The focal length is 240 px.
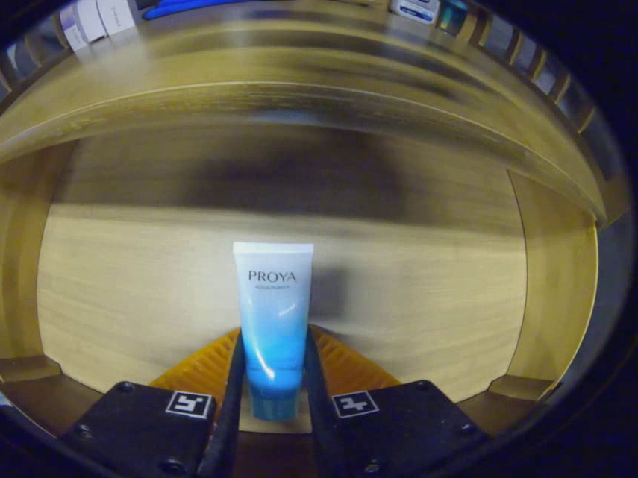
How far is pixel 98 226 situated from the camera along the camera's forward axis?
0.409ft

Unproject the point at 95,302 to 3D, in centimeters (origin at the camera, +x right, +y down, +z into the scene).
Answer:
(-16.0, 5.5, 11.1)

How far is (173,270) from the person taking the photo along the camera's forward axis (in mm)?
133

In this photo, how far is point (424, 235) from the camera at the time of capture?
16.6cm

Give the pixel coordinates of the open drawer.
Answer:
(4, 279)

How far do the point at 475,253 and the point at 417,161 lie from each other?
0.10 m

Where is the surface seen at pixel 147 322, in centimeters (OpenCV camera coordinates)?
(-11.1, 6.6, 12.0)

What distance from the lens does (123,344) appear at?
0.11 metres

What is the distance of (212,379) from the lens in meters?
0.08

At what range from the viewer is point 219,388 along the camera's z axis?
7.1cm

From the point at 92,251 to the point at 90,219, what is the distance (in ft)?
0.10

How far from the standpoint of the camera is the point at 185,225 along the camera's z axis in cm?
14.0

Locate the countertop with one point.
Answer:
(272,63)

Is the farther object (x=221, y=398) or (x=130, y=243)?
(x=130, y=243)

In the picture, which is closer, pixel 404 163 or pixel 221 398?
pixel 221 398

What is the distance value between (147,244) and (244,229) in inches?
2.76

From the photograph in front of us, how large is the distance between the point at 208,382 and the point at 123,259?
0.12 meters

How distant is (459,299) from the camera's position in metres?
0.16
